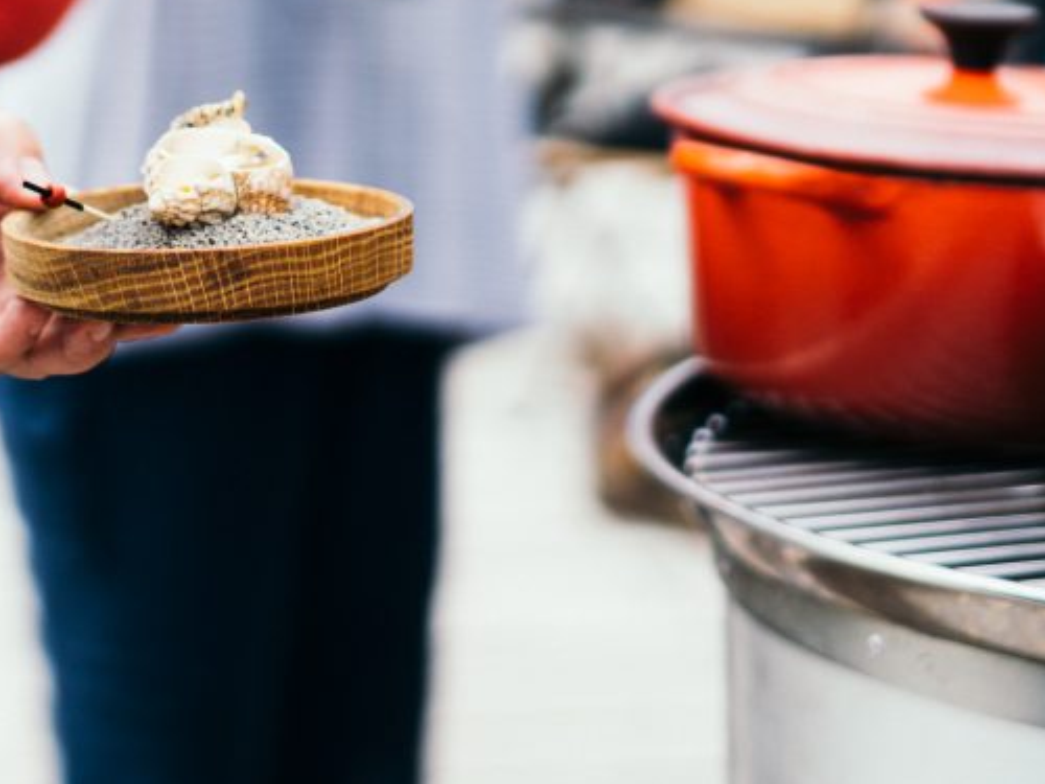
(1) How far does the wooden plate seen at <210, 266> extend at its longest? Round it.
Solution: That's around 0.14 metres.
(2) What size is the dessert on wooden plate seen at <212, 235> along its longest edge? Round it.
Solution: Roughly 0.14 metres at its longest.
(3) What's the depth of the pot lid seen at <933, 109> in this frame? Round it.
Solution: The camera is 1.27 metres from the pot lid seen at <933, 109>.
